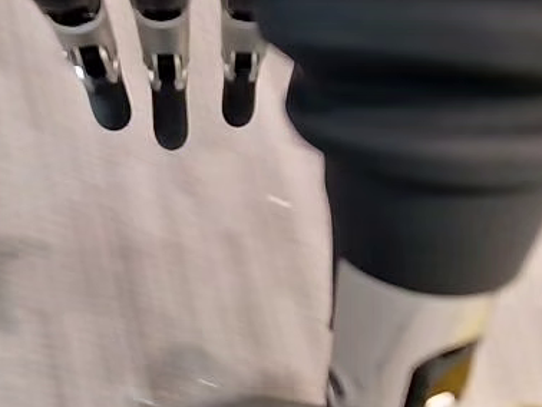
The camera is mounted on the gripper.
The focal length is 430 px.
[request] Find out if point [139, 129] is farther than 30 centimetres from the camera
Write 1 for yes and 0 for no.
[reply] 1
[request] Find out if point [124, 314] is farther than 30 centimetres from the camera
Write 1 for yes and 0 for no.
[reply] 1
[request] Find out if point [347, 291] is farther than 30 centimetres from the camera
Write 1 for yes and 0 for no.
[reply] 0
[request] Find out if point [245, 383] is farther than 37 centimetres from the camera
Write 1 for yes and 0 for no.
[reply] 1
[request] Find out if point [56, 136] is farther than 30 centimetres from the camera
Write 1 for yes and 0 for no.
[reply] 1
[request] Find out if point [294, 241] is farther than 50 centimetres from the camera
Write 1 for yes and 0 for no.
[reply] 1
